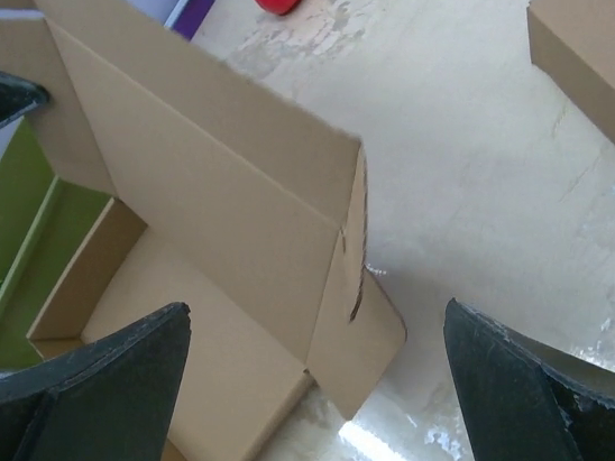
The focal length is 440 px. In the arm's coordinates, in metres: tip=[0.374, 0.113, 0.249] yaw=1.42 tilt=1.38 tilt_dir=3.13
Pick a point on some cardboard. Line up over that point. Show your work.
Cardboard: pixel (597, 31)
Where the gripper would land: (500, 398)
Gap right in the image: about 0.124 m
Gap up in the image: about 0.221 m
Image right, in the arm's axes = (cos(yaw), sin(yaw)) = (cos(1.42), sin(1.42)) = (0.150, 0.989)
Image up, in the arm's axes = (-sin(yaw), cos(yaw)) = (-0.989, 0.150)
Move = gap right * image right + gap up * image up = 0.124 * (0.150, 0.989) + 0.221 * (-0.989, 0.150) = (-0.200, 0.156) m
New position = tip + move = (0.374, 0.113) + (-0.200, 0.156) = (0.174, 0.269) m
Length of the move = sqrt((-0.200)^2 + 0.156^2) = 0.254 m
Already lined up (within 0.02 m)? 0.254 >= 0.02, so no
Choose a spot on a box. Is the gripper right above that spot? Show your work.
Box: pixel (236, 213)
Where the gripper would land: (500, 398)
Gap right in the image: about -0.096 m
Gap up in the image: about 0.098 m
Image right, in the arm's axes = (cos(yaw), sin(yaw)) = (cos(1.42), sin(1.42)) = (0.150, 0.989)
Image up, in the arm's axes = (-sin(yaw), cos(yaw)) = (-0.989, 0.150)
Move = gap right * image right + gap up * image up = -0.096 * (0.150, 0.989) + 0.098 * (-0.989, 0.150) = (-0.111, -0.080) m
New position = tip + move = (0.374, 0.113) + (-0.111, -0.080) = (0.263, 0.033) m
Length of the move = sqrt((-0.111)^2 + (-0.080)^2) = 0.137 m
Lined up (within 0.02 m)? 0.137 >= 0.02, so no
